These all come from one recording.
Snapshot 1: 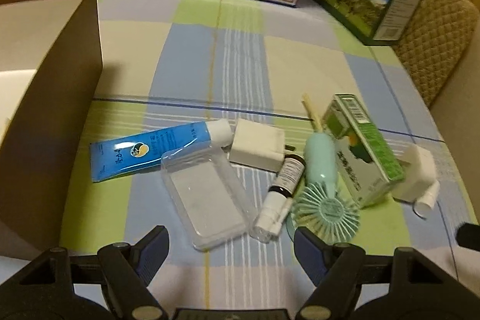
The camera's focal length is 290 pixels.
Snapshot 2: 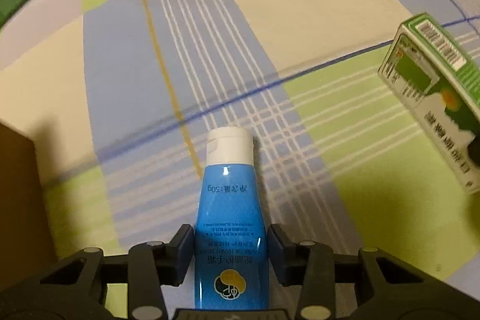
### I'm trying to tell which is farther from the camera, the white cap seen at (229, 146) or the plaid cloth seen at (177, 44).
The plaid cloth, I'd say.

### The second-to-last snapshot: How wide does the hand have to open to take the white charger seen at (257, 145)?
I'd estimate 53 millimeters.

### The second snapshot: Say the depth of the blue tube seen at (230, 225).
143 millimeters, roughly.

